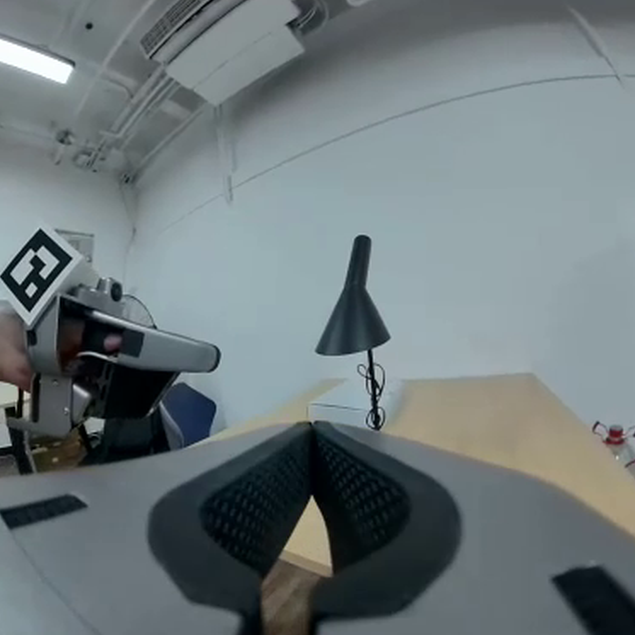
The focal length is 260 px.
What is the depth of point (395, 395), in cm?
82.9
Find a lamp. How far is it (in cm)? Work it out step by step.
Position in the image: (356, 327)
Edge pixels: (325, 330), (388, 333)
Apparent span = √((388 - 325)² + (333 - 330)²) = 63 px
True span ≈ 11.2 cm
Depth = focal length · true span / apparent span = 260 · 11.2 / 63 = 46.2 cm
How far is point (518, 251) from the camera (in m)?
0.946
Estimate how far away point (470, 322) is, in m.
1.050
